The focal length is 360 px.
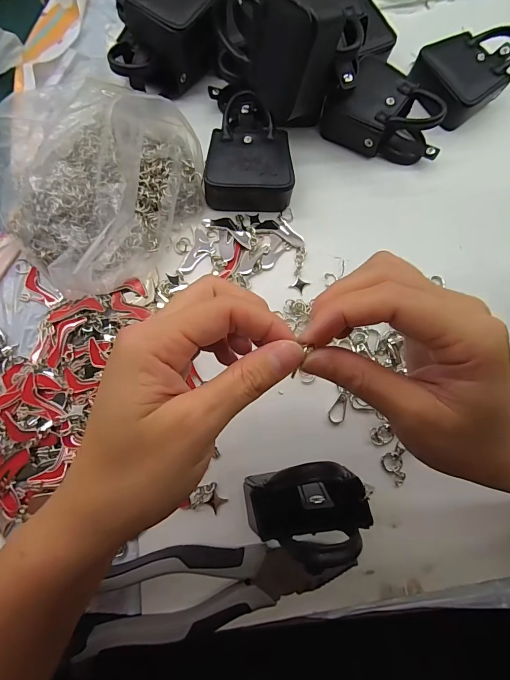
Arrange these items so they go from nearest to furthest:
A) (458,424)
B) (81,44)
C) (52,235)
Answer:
(458,424)
(52,235)
(81,44)

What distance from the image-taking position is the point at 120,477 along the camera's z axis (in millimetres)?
128

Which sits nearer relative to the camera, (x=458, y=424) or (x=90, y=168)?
(x=458, y=424)

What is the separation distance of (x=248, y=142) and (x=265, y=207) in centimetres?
5.5

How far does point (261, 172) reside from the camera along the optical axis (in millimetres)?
299

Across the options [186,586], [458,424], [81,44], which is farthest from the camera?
[81,44]

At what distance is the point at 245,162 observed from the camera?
11.81 inches

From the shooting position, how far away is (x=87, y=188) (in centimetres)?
29.7

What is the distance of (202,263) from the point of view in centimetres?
31.4

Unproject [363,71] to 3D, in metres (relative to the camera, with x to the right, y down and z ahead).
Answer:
(0.100, -0.248, 0.329)

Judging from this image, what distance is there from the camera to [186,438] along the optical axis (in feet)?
0.432

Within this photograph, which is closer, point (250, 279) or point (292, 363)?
point (292, 363)

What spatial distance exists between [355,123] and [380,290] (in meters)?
0.251

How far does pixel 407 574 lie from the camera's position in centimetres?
25.8

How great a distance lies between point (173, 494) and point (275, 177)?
259 millimetres

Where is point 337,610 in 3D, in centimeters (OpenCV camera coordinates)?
(5.8, 19.0, 25.1)

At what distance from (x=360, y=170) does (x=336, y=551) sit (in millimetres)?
335

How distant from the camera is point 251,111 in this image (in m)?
0.338

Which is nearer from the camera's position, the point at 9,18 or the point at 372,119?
the point at 372,119

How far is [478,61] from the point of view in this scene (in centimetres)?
34.0

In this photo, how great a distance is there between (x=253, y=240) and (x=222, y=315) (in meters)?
0.180

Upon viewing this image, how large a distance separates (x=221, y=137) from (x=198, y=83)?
9.0 cm

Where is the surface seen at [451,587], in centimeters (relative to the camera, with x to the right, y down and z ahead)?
(14.1, 17.8, 25.6)
